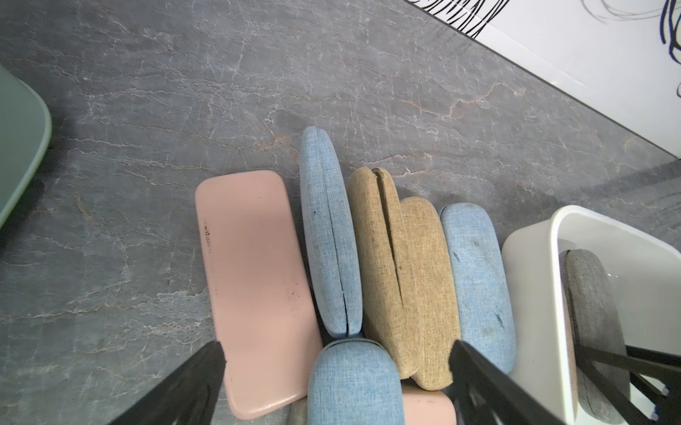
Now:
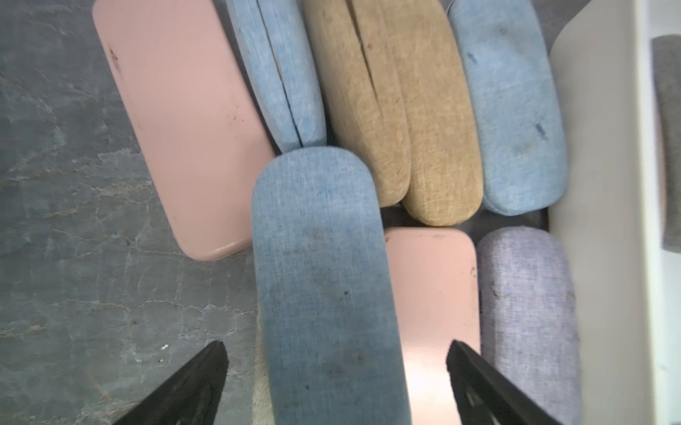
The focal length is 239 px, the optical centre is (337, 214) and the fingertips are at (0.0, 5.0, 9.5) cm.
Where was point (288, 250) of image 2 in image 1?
out of view
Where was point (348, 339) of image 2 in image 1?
out of view
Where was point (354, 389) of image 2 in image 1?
out of view
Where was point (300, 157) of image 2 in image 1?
[352, 356]
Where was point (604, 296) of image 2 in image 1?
out of view
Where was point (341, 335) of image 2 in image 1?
out of view
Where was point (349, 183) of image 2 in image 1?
[386, 384]
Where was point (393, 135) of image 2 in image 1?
[412, 337]
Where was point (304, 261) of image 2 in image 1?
out of view
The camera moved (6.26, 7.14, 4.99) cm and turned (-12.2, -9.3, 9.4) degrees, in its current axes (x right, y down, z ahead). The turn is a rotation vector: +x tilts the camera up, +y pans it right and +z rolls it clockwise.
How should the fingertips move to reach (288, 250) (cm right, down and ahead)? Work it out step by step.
Same point in image 1: out of view, so can't triangulate
Depth by eye ≈ 10.2 cm
Right of the camera = (x - centre x) × depth / focal length = (288 - 337) × 10.2 / 239 = -2.1 cm
Down from the camera = (y - centre y) × depth / focal length = (250 - 214) × 10.2 / 239 = 1.5 cm
Offset = (right, down, depth) - fingertips = (-2.1, 1.5, 10.2) - (0.0, 5.0, 9.5) = (-2.1, -3.5, 0.7) cm
Would closing now pinch that exact spot? no
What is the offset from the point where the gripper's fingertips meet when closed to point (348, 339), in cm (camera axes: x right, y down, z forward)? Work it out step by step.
Same point in image 1: out of view, so can't triangulate
Depth by eye ≈ 9.9 cm
Right of the camera ≈ 0.4 cm
Down from the camera ≈ 4.9 cm
Offset = (right, down, depth) - fingertips = (0.4, 4.9, 9.9) - (0.0, 5.0, 9.5) = (0.4, -0.1, 0.4) cm
Would closing now pinch that exact spot? yes
